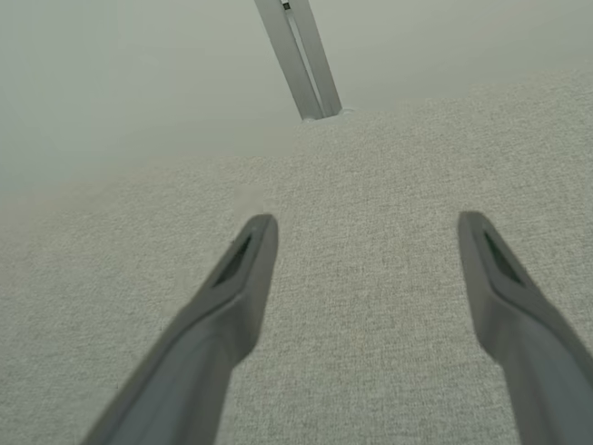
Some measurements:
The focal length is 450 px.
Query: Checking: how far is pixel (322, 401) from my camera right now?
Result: 21.1 cm
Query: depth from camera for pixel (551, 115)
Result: 31.5 cm
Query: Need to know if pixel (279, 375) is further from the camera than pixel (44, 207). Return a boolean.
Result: false
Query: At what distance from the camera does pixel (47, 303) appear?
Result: 35.0 cm
